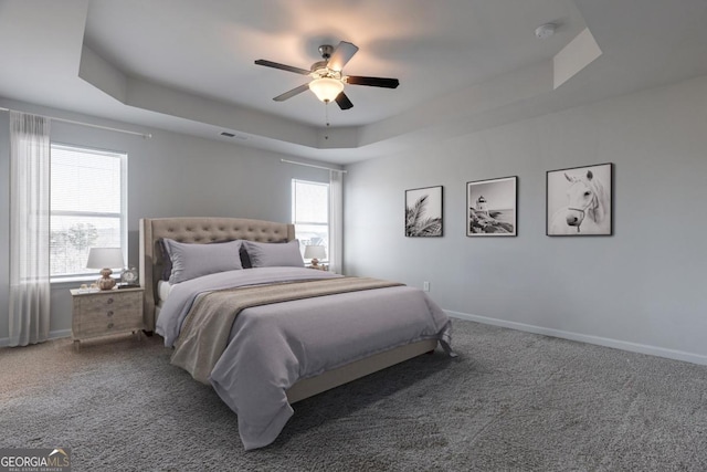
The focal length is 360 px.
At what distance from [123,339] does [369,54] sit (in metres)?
3.80

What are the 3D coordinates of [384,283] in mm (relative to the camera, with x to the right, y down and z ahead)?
(295, 446, 3373)

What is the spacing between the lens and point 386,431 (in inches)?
79.7

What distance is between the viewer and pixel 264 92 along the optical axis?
4.00m

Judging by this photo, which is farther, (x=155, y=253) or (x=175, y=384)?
(x=155, y=253)

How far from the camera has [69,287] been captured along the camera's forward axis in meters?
3.84

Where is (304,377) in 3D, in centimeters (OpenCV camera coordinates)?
(-30, 86, 219)

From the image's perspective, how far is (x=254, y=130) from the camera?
15.2 ft

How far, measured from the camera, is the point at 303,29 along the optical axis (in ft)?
9.13

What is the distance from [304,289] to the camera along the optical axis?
300cm

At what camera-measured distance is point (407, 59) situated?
3.26 meters

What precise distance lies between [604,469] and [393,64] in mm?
3279

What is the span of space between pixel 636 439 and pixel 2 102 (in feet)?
18.6

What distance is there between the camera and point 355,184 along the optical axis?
6180 millimetres

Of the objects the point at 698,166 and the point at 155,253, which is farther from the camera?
the point at 155,253

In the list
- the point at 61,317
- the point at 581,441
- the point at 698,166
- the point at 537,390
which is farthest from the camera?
the point at 61,317

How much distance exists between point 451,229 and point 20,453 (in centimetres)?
447

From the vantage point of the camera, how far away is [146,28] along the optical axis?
108 inches

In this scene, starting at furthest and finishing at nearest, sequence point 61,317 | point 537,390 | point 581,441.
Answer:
point 61,317, point 537,390, point 581,441

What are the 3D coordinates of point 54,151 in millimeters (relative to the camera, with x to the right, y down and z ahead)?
(-3139, -882, 3775)

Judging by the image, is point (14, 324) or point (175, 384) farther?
point (14, 324)

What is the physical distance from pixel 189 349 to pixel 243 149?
335 cm

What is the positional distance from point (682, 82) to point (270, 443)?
14.1ft
